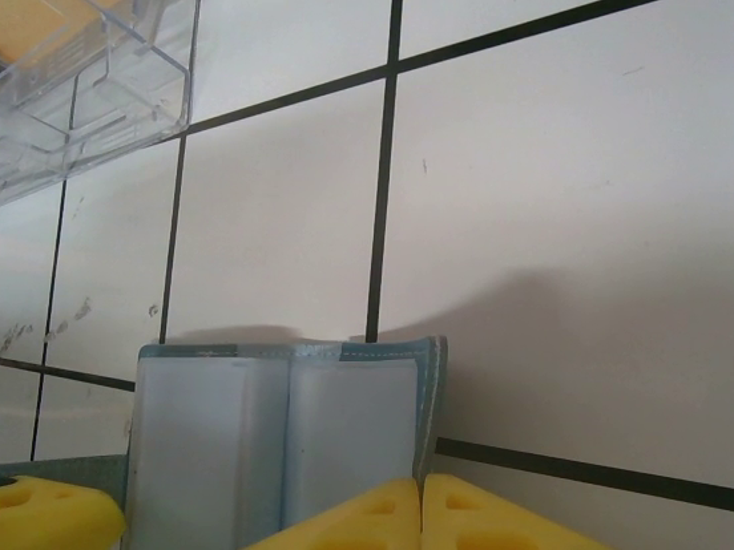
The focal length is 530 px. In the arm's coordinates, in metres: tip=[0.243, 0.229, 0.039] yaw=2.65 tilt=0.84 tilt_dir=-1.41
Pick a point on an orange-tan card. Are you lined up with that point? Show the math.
Orange-tan card: pixel (32, 16)
Spot straight below the gripper: (496, 485)
Error right in the picture ≈ -0.161 m
Error up in the picture ≈ 0.168 m
Picture right, in the arm's axes = (cos(yaw), sin(yaw)) = (cos(2.65), sin(2.65)) = (-0.882, 0.472)
Picture up, in the arm's axes = (-sin(yaw), cos(yaw)) = (-0.472, -0.882)
Move = error right × picture right + error up × picture up = -0.161 × (-0.882, 0.472) + 0.168 × (-0.472, -0.882) = (0.063, -0.224) m
Goal = tip + move = (0.243, 0.229) + (0.063, -0.224) = (0.306, 0.005) m
Distance to move = √(0.063² + (-0.224)²) = 0.233 m
Lined up (within 0.02 m)? 0.233 ≥ 0.02, so no
